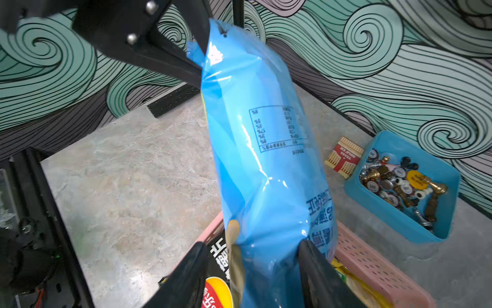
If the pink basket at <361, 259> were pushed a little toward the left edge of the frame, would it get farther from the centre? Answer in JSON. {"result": "no"}
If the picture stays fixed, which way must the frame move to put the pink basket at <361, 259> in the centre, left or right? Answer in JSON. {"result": "right"}
